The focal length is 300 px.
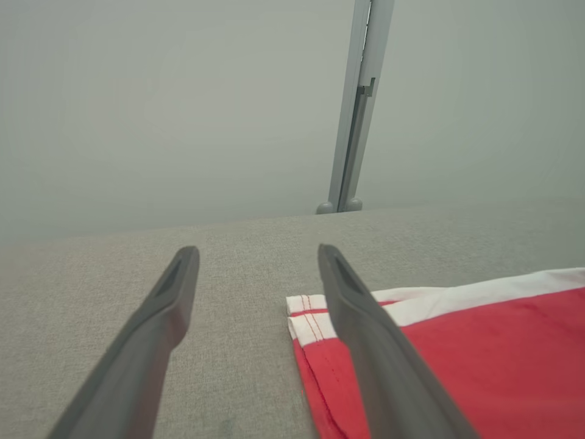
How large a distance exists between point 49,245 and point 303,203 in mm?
506

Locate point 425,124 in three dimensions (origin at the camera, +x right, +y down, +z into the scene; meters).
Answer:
(0.293, -0.212, 0.698)

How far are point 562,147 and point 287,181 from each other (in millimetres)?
749

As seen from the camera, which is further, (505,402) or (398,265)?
(398,265)

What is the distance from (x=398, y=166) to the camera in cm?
73.8

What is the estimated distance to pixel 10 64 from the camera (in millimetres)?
421

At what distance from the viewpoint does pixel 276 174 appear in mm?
653

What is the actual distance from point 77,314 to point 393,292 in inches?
10.13

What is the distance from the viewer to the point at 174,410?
16.2 cm

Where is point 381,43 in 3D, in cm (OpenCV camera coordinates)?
(16.7, -33.3, 59.1)

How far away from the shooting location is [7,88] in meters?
0.433

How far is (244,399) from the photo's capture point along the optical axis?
0.172 meters

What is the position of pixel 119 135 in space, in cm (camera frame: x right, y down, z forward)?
(-31.5, -15.5, 52.0)

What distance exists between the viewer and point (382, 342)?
70mm

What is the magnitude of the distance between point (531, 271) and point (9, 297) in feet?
1.604

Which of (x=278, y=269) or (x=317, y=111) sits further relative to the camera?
(x=317, y=111)

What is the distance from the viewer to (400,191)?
2.551 feet

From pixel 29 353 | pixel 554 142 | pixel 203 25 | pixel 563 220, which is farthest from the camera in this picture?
pixel 554 142

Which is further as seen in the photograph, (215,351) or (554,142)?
(554,142)

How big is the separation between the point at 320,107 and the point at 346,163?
0.151 meters

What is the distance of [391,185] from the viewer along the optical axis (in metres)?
0.763

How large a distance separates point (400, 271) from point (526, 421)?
14.5cm

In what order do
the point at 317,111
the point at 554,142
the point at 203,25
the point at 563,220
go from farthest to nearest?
1. the point at 554,142
2. the point at 317,111
3. the point at 203,25
4. the point at 563,220
